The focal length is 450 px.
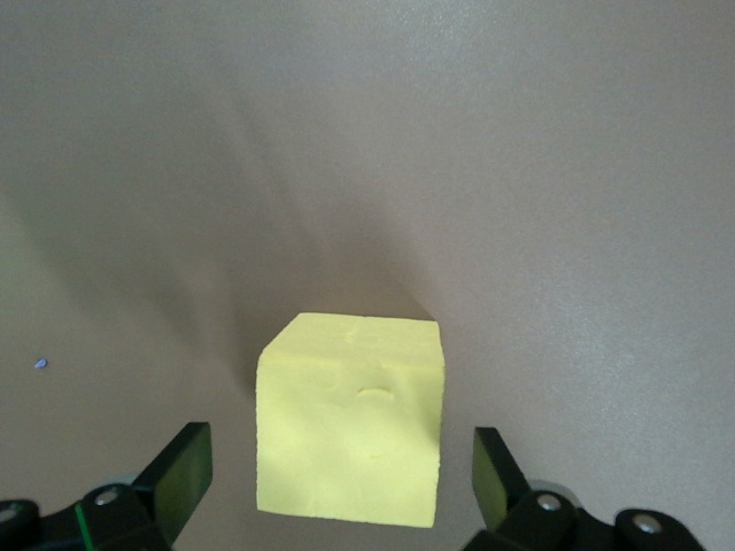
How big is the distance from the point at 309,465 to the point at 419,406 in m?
0.04

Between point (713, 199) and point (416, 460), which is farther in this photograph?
point (713, 199)

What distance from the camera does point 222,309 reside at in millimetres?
206

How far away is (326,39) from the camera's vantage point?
183mm

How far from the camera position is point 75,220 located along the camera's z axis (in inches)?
8.08

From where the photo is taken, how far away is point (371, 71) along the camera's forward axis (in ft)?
0.60

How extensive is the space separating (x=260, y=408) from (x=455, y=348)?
0.09 meters

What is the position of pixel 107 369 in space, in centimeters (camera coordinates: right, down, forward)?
(-12.9, 4.3, 21.6)

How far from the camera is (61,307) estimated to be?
213 millimetres

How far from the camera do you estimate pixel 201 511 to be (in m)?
0.23

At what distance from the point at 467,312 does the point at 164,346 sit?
0.14 metres

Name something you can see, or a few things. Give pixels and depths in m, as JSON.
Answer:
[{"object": "yellow block", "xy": [350, 418], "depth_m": 0.148}]

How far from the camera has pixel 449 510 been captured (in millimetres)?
215

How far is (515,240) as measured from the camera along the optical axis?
0.626ft

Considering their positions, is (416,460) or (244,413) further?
(244,413)

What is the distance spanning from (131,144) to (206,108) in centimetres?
3.8

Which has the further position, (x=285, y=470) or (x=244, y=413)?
(x=244, y=413)

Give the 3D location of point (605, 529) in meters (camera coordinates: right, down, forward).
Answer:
(0.054, 0.058, 0.102)
